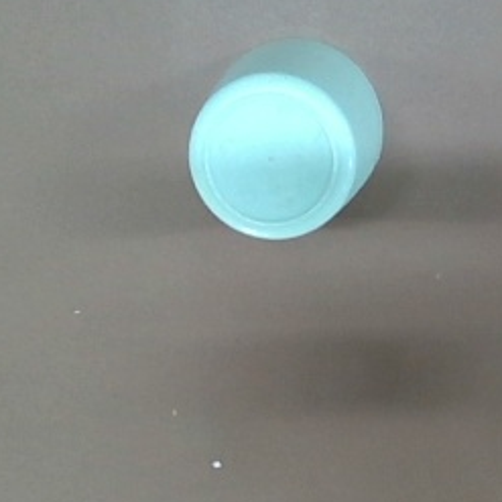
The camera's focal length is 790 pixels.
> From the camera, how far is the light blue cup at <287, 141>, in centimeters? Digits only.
26.1
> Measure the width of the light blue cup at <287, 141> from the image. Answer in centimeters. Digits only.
5.7
